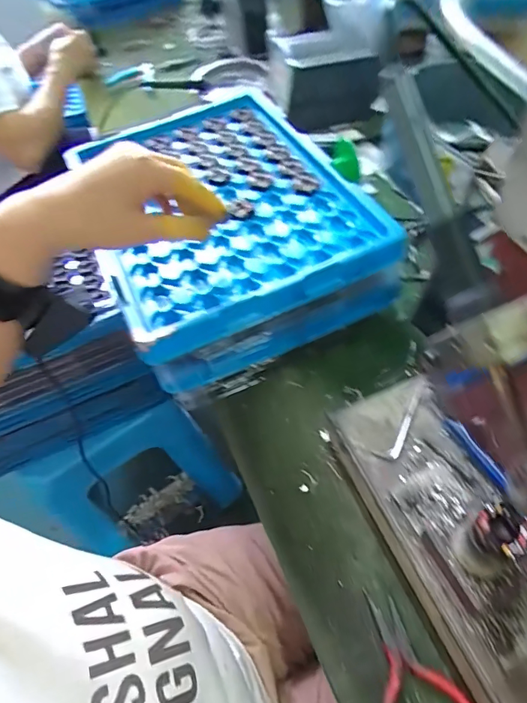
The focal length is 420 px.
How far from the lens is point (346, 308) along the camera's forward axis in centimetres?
44.1

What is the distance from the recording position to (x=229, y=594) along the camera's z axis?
467 mm

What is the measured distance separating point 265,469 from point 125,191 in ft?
0.843

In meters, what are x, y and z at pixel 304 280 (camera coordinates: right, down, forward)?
(0.040, -0.063, 0.393)

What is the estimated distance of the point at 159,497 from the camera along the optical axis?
98.1cm

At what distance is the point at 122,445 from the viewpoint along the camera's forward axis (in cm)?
82.2

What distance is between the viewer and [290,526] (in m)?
0.361

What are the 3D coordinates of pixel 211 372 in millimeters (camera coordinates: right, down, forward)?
(-49, 22, 418)

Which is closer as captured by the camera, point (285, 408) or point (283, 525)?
point (283, 525)

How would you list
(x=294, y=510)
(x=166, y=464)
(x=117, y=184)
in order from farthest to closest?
(x=166, y=464), (x=294, y=510), (x=117, y=184)

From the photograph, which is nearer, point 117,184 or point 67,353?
point 117,184

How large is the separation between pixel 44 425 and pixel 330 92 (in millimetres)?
741

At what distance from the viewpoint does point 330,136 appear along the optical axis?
2.453ft

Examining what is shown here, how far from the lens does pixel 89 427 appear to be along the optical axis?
77.0cm

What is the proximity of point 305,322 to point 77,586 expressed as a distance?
286 mm

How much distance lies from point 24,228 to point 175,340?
0.133 m

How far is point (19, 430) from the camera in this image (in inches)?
28.26

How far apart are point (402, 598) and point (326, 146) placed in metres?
0.663

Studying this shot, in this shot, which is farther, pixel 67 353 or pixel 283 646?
pixel 67 353

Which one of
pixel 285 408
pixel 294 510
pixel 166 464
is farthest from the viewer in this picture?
pixel 166 464

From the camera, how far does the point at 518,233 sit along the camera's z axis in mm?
168

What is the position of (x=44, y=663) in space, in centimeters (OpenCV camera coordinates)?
(-10.7, 15.4, 20.2)

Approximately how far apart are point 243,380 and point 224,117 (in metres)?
0.366
